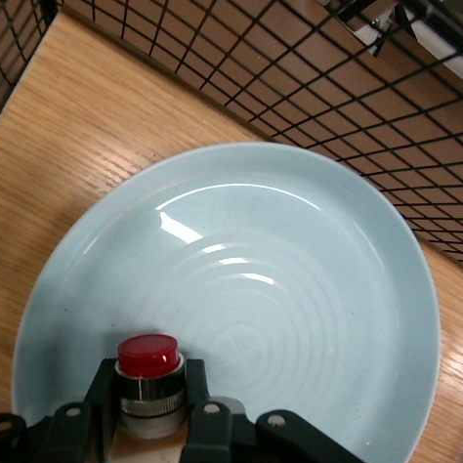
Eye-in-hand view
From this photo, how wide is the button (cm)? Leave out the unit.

2.4

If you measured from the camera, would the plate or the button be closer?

button

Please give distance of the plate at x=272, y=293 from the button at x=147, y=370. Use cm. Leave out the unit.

6.8

